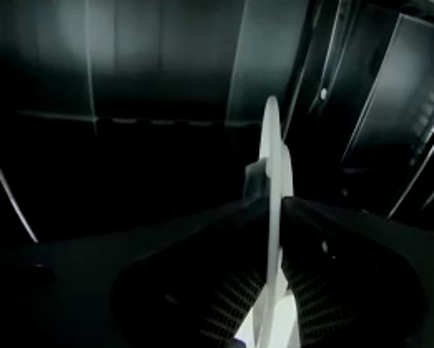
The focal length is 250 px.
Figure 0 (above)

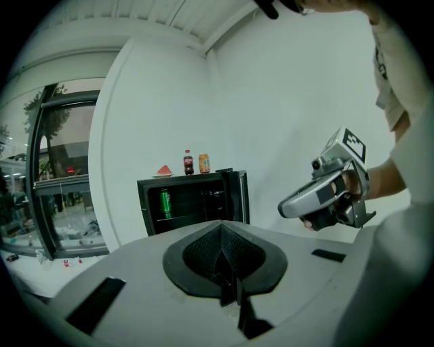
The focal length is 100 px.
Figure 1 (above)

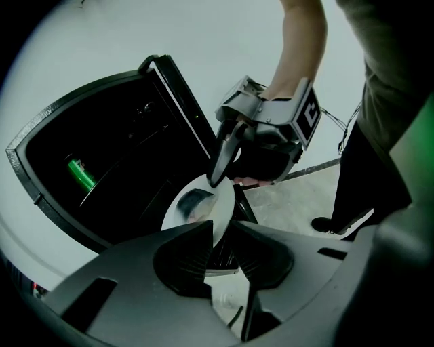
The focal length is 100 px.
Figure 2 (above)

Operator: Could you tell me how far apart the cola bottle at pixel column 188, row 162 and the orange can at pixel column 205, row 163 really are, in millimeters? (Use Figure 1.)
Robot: 106 millimeters.
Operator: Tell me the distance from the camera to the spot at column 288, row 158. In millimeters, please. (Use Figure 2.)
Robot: 110 millimeters.
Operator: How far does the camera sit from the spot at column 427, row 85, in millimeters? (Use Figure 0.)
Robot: 317 millimeters.
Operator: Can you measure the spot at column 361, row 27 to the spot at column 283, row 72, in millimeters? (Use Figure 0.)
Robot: 154 millimeters.
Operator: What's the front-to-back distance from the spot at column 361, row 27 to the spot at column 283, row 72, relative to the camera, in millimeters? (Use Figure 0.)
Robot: 98 millimeters.
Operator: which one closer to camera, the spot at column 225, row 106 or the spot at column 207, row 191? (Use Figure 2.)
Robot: The spot at column 225, row 106.
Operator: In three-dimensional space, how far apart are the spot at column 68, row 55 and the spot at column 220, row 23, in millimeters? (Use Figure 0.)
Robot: 236 millimeters.
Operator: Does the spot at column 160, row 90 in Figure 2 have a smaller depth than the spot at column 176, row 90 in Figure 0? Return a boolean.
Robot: True
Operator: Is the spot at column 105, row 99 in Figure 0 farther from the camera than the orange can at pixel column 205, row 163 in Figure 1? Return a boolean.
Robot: False
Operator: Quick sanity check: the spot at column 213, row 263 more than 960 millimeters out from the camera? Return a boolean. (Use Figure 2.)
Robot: False
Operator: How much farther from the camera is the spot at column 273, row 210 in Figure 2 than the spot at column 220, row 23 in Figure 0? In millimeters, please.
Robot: 435 millimeters.
